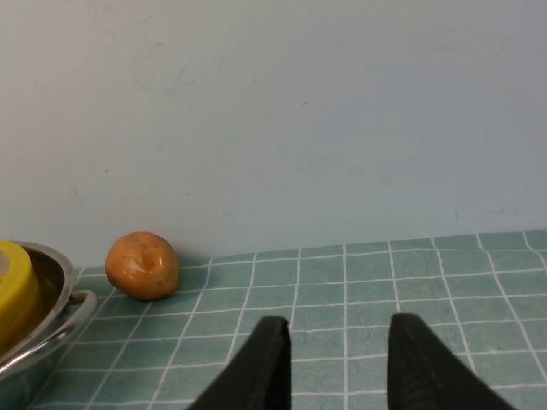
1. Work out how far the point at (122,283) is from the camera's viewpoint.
54.9 cm
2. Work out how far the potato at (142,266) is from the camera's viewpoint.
54.0 cm
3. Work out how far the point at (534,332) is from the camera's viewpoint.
42.9 cm
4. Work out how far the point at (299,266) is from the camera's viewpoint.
57.8 cm
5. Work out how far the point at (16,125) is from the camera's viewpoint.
59.0 cm
